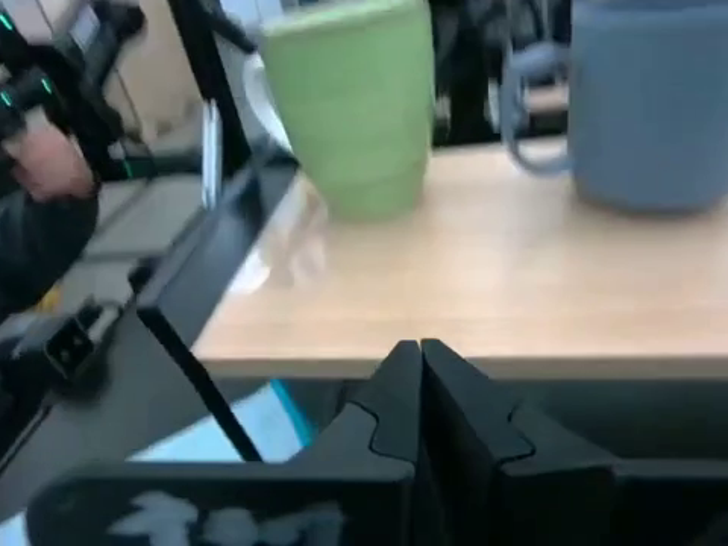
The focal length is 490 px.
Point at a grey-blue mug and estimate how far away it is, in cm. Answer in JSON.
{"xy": [675, 62], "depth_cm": 18.8}
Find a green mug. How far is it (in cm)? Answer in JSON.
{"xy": [342, 65], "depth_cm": 22.1}
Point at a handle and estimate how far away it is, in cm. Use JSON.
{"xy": [251, 88], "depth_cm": 29.5}
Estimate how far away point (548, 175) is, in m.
0.283
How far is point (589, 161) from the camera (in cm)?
23.8
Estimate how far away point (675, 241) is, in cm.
21.9
